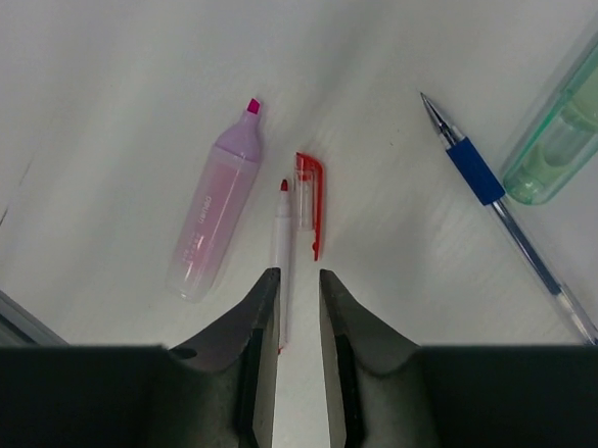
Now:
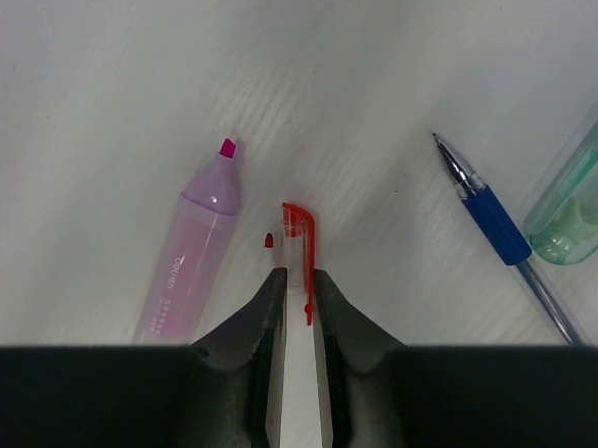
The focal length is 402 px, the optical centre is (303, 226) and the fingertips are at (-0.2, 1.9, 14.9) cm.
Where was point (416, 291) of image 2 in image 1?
[407, 228]
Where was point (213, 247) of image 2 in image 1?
[238, 188]
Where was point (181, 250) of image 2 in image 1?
[211, 190]
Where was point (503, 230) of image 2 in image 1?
[480, 174]
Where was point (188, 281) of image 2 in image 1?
[217, 216]
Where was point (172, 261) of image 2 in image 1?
[203, 200]
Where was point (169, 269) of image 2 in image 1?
[200, 207]
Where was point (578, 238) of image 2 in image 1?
[544, 181]
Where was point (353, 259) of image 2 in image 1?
[354, 201]
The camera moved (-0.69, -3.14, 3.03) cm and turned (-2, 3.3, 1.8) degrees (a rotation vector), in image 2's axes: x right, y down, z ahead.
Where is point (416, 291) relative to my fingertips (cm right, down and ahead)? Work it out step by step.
In image 1: (407, 228)
Lens distortion: small
Without the rotation = (407, 228) rotated by (2, -3.3, -1.8) degrees = (382, 211)
Shift in y = 211 − 291 = -80 px
Pixels from centre = 211 − 226 = -15 px
Depth = (focal length × move down − pixels from centre × move ahead) ÷ shift = (402 × (-3.14) − (-15) × 3.03) ÷ (-80) = (-1262.28 − (-45.45)) ÷ (-80) = -1216.83 ÷ (-80) = 15.2 cm
Right of the camera = (x − centre x) × depth ÷ focal length = (416 − 303) × 15.2 ÷ 402 = 4.3 cm
Down from the camera = (y − centre y) × depth ÷ focal length = (291 − 226) × 15.2 ÷ 402 = 2.5 cm
Offset = (right, down, depth) − fingertips = (4.3, 2.5, 15.2) − (-0.2, 1.9, 14.9) = (4.5, 0.6, 0.3) cm
Between the fingers? maybe
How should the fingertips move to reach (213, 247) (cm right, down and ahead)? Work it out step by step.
In image 1: (238, 188)
Lens distortion: small
Without the rotation = (238, 188) rotated by (2, -3.3, -1.8) degrees = (212, 176)
Shift in y = 176 − 247 = -71 px
Pixels from centre = 176 − 226 = -50 px
Depth = (focal length × move down − pixels from centre × move ahead) ÷ shift = (402 × (-3.14) − (-50) × 3.03) ÷ (-71) = (-1262.28 − (-151.5)) ÷ (-71) = -1110.78 ÷ (-71) = 15.6 cm
Right of the camera = (x − centre x) × depth ÷ focal length = (213 − 303) × 15.6 ÷ 402 = -3.5 cm
Down from the camera = (y − centre y) × depth ÷ focal length = (247 − 226) × 15.6 ÷ 402 = 0.8 cm
Offset = (right, down, depth) − fingertips = (-3.5, 0.8, 15.6) − (-0.2, 1.9, 14.9) = (-3.3, -1.1, 0.7) cm
Between the fingers? maybe
